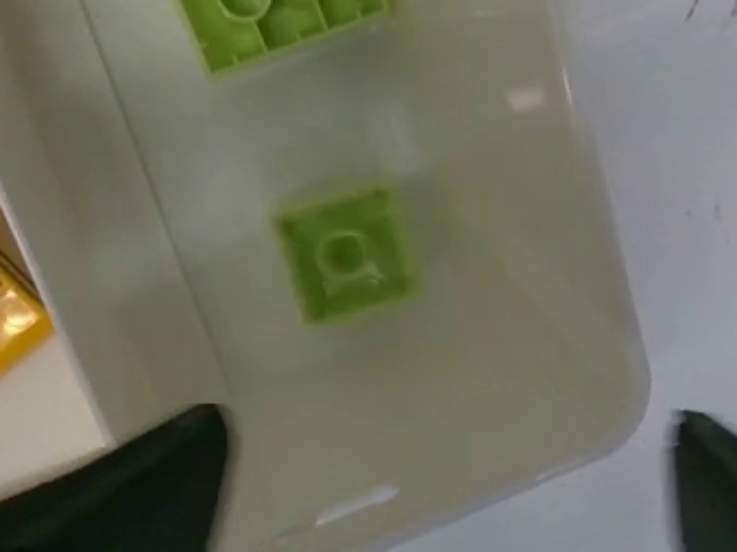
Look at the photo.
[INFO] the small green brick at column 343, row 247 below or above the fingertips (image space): above
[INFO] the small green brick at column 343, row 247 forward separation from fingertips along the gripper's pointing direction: 87 mm
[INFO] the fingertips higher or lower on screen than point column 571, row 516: higher
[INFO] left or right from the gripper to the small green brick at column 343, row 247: left
